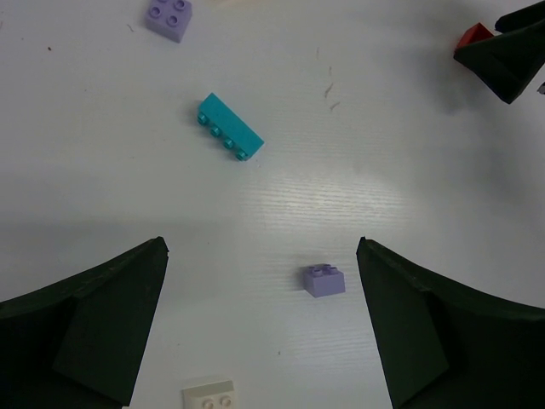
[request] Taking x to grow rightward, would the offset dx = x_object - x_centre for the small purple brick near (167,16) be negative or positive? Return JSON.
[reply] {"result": "negative"}
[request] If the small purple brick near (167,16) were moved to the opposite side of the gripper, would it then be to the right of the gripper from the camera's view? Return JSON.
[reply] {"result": "yes"}
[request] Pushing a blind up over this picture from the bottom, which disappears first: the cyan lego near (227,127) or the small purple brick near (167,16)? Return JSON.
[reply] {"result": "the cyan lego"}
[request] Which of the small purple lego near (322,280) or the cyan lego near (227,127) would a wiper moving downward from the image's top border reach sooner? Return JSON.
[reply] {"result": "the cyan lego"}
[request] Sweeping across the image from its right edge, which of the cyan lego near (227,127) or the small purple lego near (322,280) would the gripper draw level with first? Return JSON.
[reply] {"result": "the small purple lego"}
